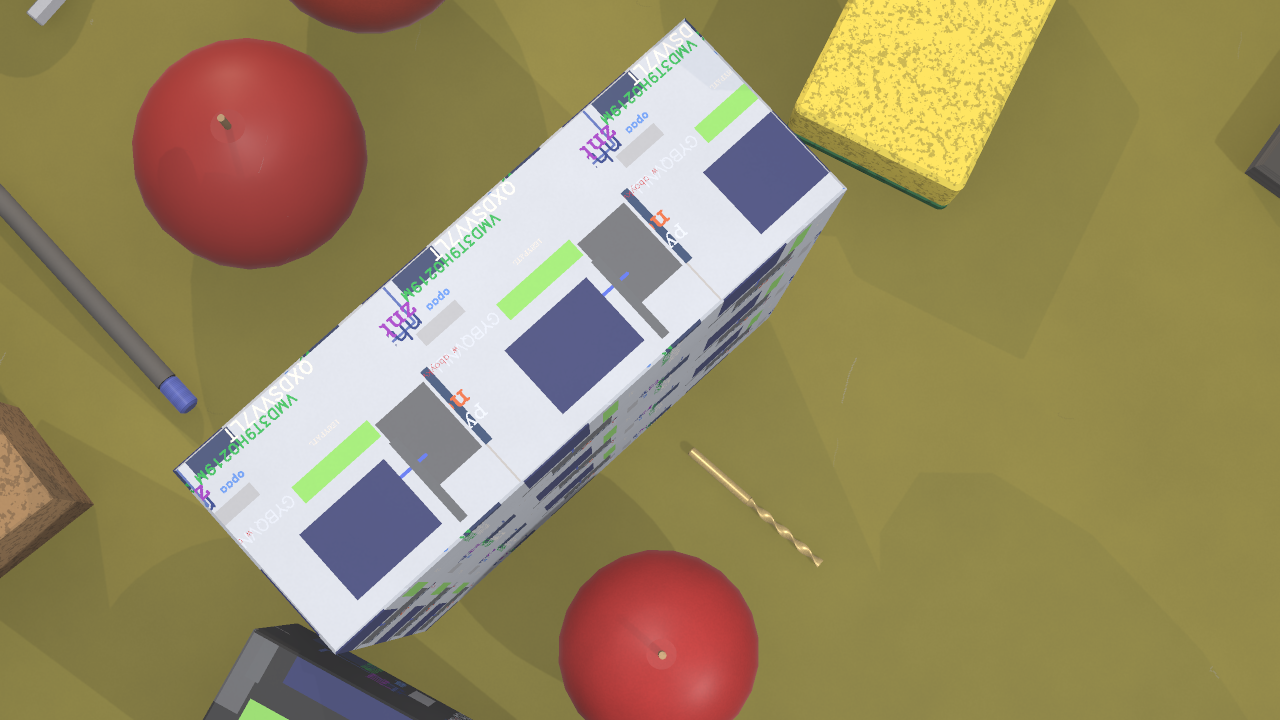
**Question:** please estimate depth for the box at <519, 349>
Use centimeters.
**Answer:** 41.9 cm

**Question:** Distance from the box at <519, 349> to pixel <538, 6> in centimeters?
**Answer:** 26.5 cm

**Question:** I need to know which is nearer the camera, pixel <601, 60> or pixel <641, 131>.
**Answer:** Pixel <641, 131>

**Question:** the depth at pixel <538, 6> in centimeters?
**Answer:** 64.8 cm

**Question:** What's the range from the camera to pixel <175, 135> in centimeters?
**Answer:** 56.5 cm

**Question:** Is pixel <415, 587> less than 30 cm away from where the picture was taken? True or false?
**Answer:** False

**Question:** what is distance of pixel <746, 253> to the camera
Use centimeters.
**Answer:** 42.3 cm

